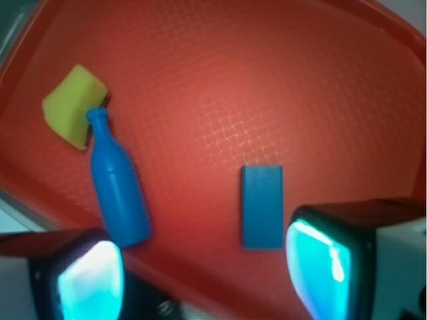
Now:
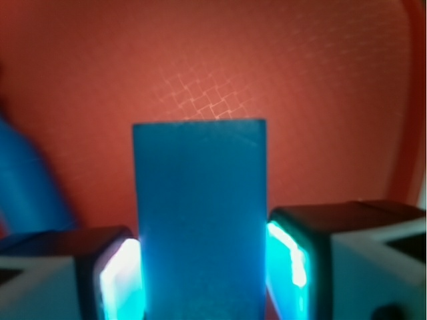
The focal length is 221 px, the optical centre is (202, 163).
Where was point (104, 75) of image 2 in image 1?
[181, 114]
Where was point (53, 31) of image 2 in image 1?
[147, 76]
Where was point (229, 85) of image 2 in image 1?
[273, 132]
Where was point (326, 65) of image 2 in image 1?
[353, 125]
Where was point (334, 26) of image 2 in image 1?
[362, 95]
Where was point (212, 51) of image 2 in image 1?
[263, 106]
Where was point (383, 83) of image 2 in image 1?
[400, 144]
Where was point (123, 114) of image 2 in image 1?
[191, 144]
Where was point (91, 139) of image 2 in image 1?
[164, 159]
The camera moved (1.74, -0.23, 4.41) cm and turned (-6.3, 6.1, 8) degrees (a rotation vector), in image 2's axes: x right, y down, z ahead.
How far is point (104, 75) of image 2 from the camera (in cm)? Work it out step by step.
Same point in image 1: (181, 114)
Lens distortion: small
With the camera's turn undone = (181, 114) rotated by (6.3, -6.1, -8) degrees = (147, 92)
Shift in x = 147 − 104 = 43 px
Pixels from centre = 147 − 202 = -55 px
Depth = (focal length × move right − pixels from centre × move ahead) / shift = (221 × 1.74 − (-55) × 4.41) / 43 = (384.54 − (-242.55)) / 43 = 627.09 / 43 = 14.6 cm
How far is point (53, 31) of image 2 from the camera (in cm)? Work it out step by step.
Same point in image 1: (147, 76)
Lens distortion: too large to triangulate
Depth ≈ 13.3 cm
